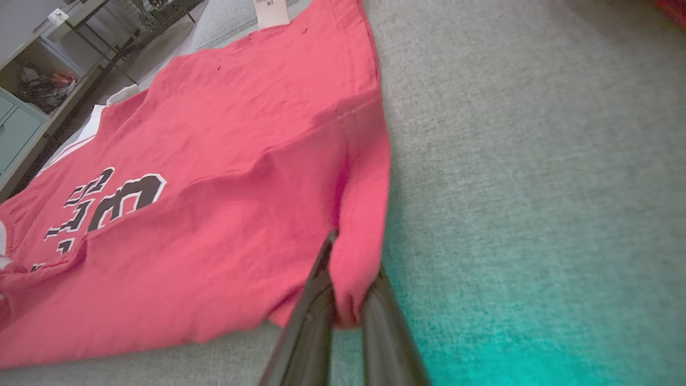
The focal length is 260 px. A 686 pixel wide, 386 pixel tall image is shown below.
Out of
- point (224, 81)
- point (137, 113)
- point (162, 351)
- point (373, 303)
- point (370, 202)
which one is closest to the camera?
point (373, 303)

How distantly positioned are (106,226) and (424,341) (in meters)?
0.178

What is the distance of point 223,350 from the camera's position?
0.105m

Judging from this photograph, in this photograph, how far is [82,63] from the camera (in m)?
1.951

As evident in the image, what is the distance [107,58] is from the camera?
2170mm

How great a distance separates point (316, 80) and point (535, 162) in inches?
4.48

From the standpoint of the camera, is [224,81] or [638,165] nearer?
[638,165]

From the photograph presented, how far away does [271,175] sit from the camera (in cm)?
11.6

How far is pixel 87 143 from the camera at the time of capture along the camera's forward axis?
27.9 centimetres

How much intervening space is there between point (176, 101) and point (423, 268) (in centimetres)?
22.8

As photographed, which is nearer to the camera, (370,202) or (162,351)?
(370,202)

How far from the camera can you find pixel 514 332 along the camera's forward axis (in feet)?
0.247

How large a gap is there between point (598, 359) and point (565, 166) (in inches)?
2.26

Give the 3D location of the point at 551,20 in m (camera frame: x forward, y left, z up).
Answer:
(0.120, -0.097, 0.081)

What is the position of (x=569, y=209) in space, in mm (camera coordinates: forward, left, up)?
(83, -71, -5)

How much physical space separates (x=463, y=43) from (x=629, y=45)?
0.065m

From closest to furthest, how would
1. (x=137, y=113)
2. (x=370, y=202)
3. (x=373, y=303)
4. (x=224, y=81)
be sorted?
(x=373, y=303), (x=370, y=202), (x=224, y=81), (x=137, y=113)

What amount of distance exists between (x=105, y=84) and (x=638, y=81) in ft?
9.883

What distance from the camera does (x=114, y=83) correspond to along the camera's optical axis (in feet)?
6.635

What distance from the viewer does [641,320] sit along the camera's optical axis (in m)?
0.066

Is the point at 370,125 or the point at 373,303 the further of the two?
the point at 370,125

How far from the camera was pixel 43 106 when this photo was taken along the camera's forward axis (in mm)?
1839

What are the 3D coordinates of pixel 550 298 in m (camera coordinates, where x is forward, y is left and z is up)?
(0.075, -0.059, -0.030)
